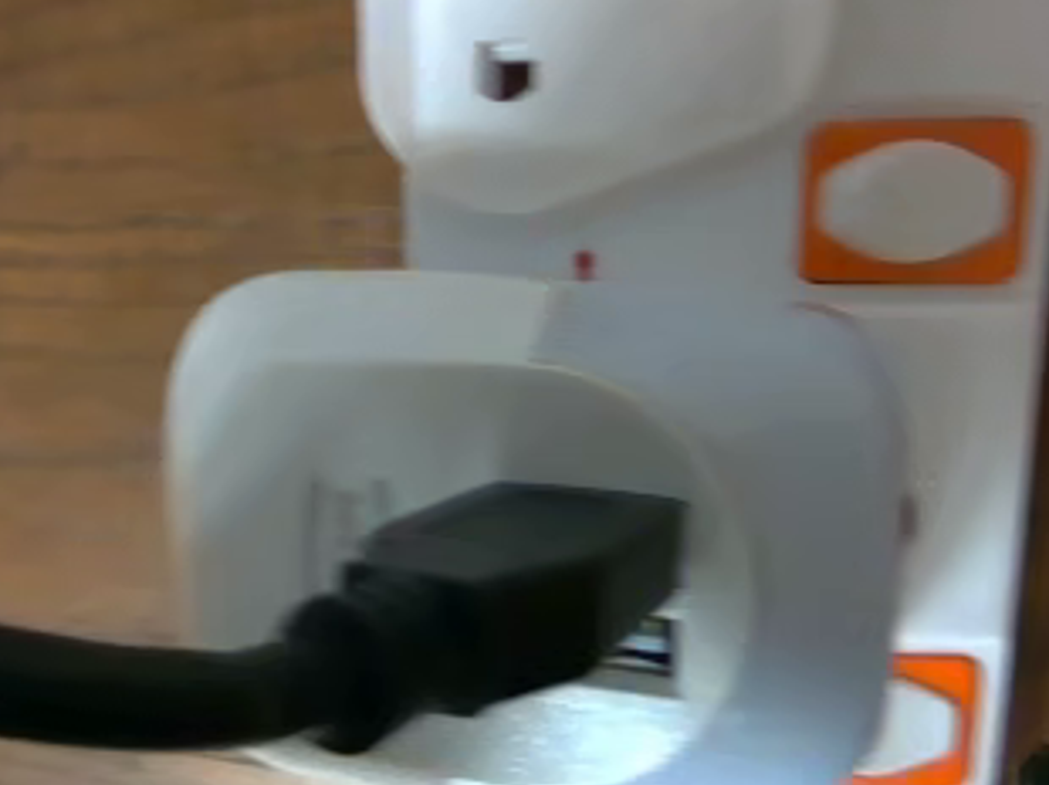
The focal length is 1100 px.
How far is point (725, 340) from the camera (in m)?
0.086
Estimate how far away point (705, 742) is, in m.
0.088
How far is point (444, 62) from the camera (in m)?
0.114
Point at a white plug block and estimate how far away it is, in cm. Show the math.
Position in the image: (597, 38)
Edge pixels: (363, 49), (827, 49)
Span in the image = 827 - 363 = 464 px
Real span: about 4.6 cm
Depth = focal length * real span / span in the image = 1100 * 4.6 / 464 = 10.9 cm
